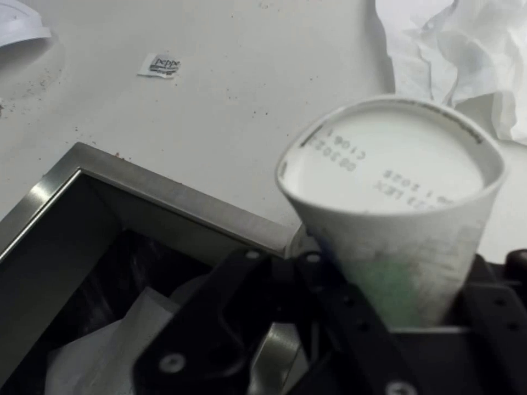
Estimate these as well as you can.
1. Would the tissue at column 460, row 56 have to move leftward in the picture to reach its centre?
yes
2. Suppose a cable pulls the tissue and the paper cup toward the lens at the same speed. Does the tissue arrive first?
no
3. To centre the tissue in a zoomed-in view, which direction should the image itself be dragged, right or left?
left
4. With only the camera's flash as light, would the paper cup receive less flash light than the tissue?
no
